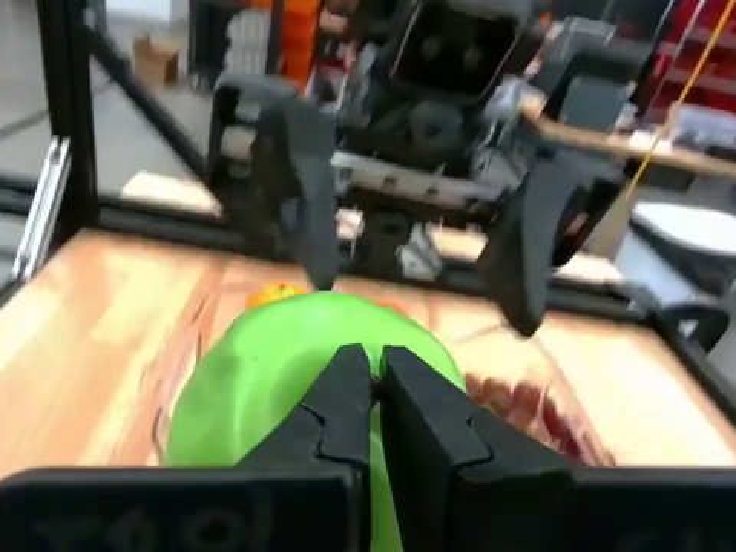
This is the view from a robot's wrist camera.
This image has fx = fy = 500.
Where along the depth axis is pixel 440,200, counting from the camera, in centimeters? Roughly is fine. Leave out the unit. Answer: 23
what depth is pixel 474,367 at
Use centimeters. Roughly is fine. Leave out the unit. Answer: 51
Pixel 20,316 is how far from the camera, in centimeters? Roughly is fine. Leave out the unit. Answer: 42
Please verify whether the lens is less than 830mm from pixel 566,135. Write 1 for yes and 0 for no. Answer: 0
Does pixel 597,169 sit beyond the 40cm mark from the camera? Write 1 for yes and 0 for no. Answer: 0
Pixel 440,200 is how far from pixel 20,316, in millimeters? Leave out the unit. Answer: 401
